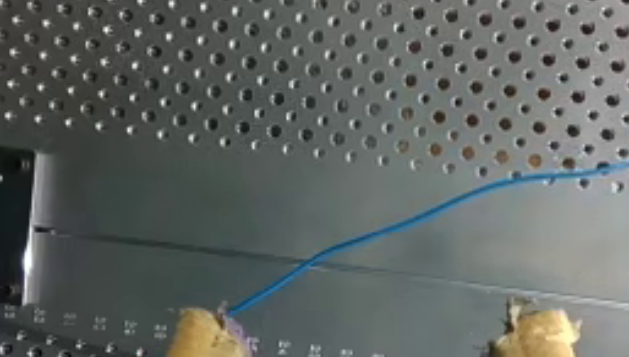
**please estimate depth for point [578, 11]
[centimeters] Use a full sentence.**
From the lens, point [578, 11] is about 43.5 cm away.

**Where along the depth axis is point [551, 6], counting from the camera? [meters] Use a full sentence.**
Point [551, 6] is at a depth of 0.437 m.

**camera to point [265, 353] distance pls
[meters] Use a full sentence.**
Point [265, 353] has a depth from the camera of 0.460 m.

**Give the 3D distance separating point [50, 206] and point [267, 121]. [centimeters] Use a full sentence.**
The distance of point [50, 206] from point [267, 121] is about 15.1 cm.

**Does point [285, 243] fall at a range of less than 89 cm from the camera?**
Yes

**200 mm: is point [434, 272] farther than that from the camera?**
Yes

